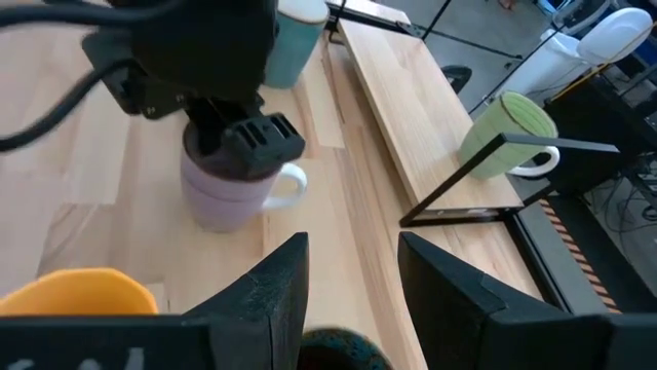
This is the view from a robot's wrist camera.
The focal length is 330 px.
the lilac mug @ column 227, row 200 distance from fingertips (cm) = 20.2
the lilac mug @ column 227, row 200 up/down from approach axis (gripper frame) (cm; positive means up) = -5.6
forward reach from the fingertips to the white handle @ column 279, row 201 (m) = 0.237
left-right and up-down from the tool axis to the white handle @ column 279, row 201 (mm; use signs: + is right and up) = (-62, -86)
